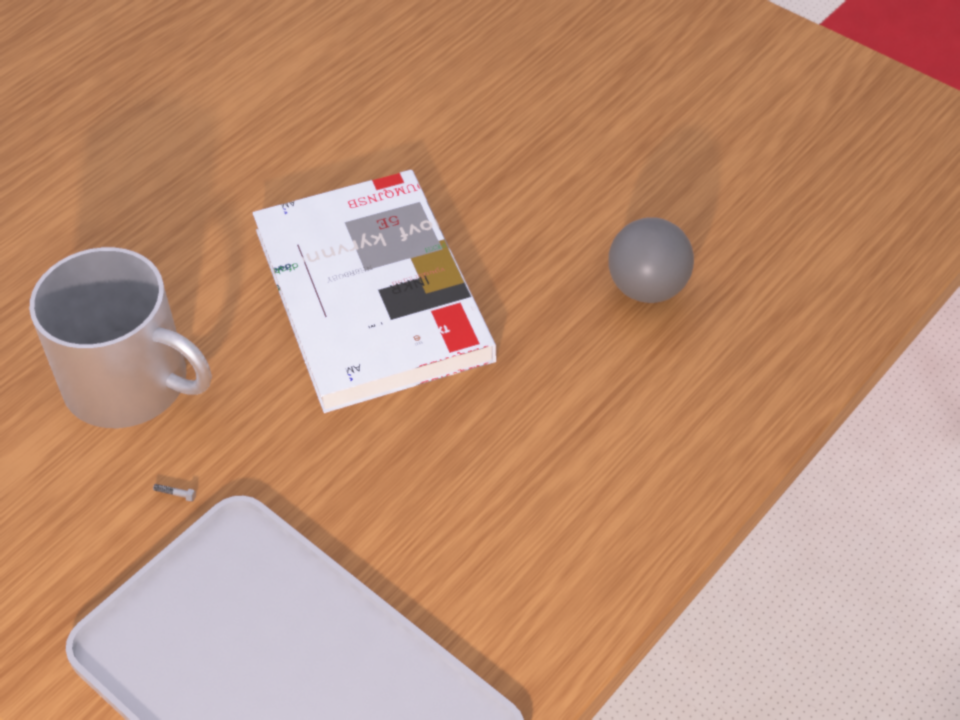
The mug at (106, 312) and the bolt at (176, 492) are 0.16 m apart.
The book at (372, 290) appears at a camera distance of 1.10 m.
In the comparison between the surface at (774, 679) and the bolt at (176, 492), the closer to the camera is the bolt at (176, 492).
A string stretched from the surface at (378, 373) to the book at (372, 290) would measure 0.08 m.
